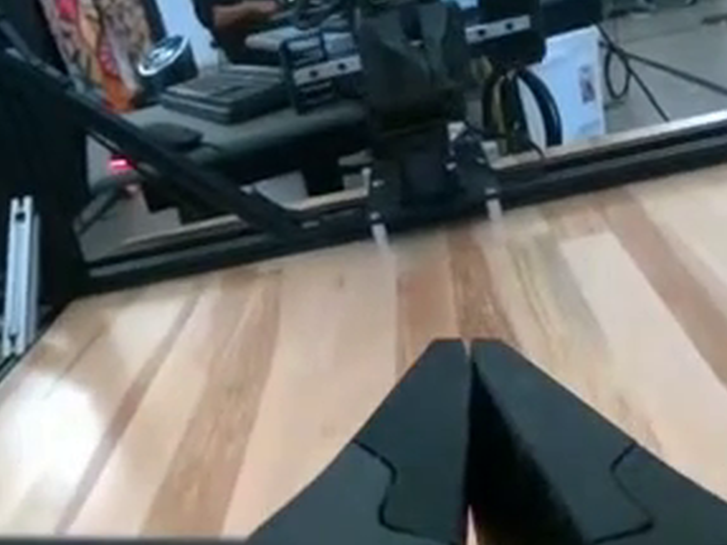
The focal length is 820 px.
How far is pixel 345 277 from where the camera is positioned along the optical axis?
2.304 ft

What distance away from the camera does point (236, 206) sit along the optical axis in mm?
778

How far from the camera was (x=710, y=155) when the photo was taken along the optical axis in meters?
0.755

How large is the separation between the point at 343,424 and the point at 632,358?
17.2 cm

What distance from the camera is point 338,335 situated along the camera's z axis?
596mm

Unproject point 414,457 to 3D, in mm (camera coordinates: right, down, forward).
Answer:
(4, 16, 72)

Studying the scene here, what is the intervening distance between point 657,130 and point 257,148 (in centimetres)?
49.9

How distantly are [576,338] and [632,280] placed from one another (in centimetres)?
8.7

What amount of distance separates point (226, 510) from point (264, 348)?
18.5 cm

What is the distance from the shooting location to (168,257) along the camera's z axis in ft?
2.656

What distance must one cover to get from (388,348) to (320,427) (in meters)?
0.092

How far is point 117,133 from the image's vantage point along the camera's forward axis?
2.526 ft

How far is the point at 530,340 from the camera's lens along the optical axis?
52.1 centimetres

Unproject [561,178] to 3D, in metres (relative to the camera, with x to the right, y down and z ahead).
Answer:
(0.186, -0.088, 0.763)

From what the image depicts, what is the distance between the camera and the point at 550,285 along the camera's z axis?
0.591 meters

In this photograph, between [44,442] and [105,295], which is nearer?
[44,442]

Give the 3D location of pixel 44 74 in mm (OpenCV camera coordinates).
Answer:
(-288, -179, 744)

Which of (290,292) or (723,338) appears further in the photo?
(290,292)

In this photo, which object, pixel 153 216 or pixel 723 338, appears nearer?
pixel 723 338

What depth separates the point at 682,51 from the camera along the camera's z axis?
198.11 inches

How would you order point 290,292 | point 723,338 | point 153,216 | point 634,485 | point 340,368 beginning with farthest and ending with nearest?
point 153,216
point 290,292
point 340,368
point 723,338
point 634,485

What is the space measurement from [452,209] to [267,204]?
6.91 inches

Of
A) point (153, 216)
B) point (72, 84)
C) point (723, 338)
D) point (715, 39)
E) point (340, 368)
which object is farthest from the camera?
point (715, 39)
